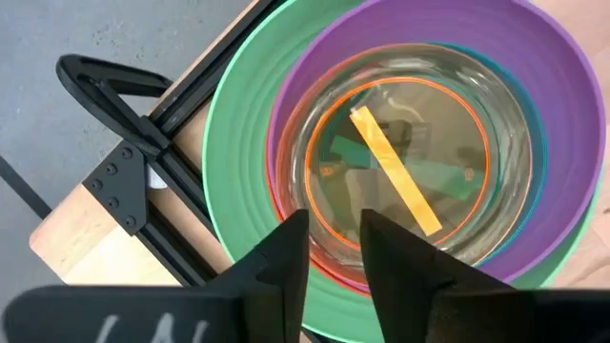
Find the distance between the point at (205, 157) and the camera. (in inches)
The distance from the camera to the point at (205, 157) is 8.4 in.
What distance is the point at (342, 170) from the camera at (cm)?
Seen from the camera, the point at (342, 170) lies at a depth of 21.0 cm.
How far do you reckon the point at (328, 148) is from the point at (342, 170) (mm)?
The distance of the point at (328, 148) from the point at (342, 170) is about 18 mm.
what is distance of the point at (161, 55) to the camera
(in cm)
The point at (161, 55) is at a depth of 109.0 cm.
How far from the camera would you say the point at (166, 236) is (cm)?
From the lens, the point at (166, 236) is about 26.3 cm away.
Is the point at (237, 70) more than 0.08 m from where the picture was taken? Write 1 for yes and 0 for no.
1
